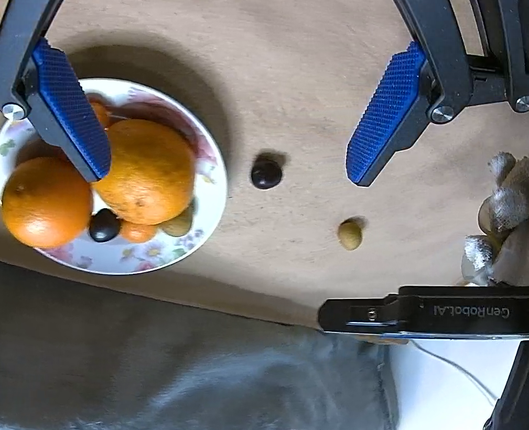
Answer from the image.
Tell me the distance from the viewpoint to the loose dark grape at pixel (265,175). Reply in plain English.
In camera coordinates, the loose dark grape at pixel (265,175) has a depth of 24.0 cm.
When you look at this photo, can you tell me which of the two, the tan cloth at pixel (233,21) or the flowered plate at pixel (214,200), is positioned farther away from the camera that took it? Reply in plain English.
Of the tan cloth at pixel (233,21) and the flowered plate at pixel (214,200), the one with the larger depth is the flowered plate.
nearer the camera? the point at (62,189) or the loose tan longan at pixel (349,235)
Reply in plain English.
Between the point at (62,189) and the loose tan longan at pixel (349,235), the one more in the foreground is the point at (62,189).
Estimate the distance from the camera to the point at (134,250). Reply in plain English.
Along the camera's viewing axis, the point at (134,250) is 26.7 cm out.
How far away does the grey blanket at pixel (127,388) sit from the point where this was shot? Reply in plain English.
The grey blanket at pixel (127,388) sits 23.1 cm from the camera.
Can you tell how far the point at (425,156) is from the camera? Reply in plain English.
In this image, the depth of the point at (425,156) is roughly 26.7 cm.
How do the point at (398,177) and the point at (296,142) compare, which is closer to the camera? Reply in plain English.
When the point at (398,177) and the point at (296,142) are compared by distance to the camera, the closer is the point at (296,142).
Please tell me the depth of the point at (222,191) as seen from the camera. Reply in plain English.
The camera is separated from the point at (222,191) by 22.8 cm.
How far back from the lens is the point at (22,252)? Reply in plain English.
The depth of the point at (22,252) is 24.6 cm.
